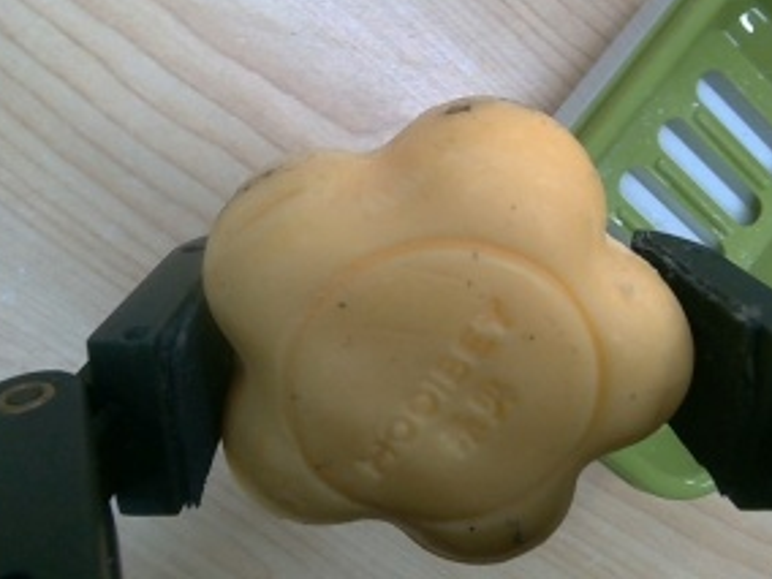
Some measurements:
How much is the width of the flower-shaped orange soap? My estimate is 0.053 m.
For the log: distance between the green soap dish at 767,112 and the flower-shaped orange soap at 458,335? About 0.157 m, straight-line.
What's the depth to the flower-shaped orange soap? Close to 0.060 m.
